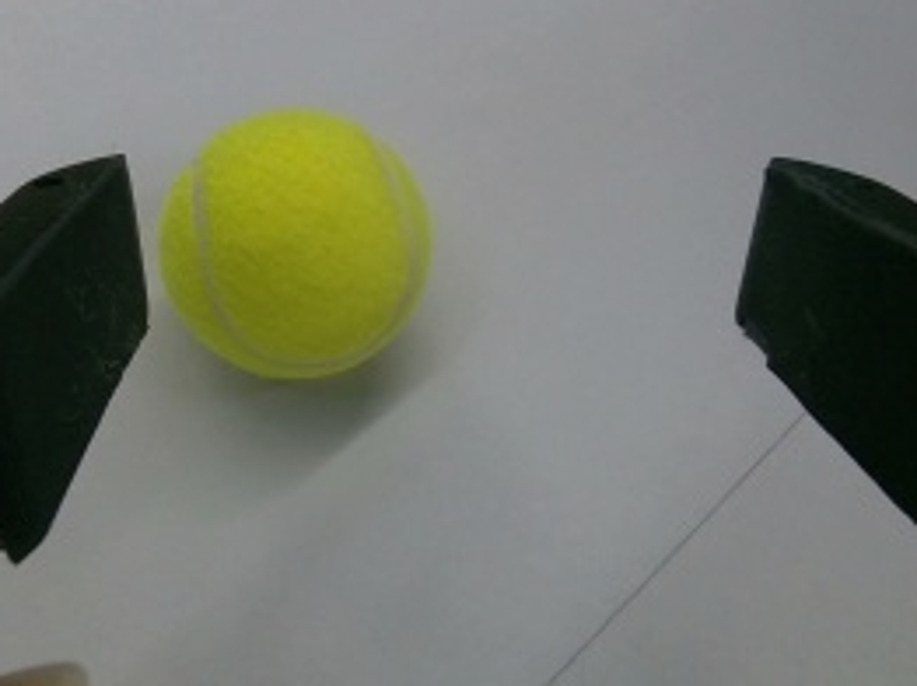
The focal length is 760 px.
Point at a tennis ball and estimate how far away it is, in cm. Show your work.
Location: (295, 225)
Edges: (200, 340), (388, 152)
Size in pixels = √((388 - 200)² + (340 - 152)²) = 266 px
Actual size ≈ 6.2 cm
Distance from the camera = focal length · actual size / size in pixels = 760 · 6.2 / 266 = 17.7 cm
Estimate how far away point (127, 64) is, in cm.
26.5
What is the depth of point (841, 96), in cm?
31.3
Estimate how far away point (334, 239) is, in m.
0.163
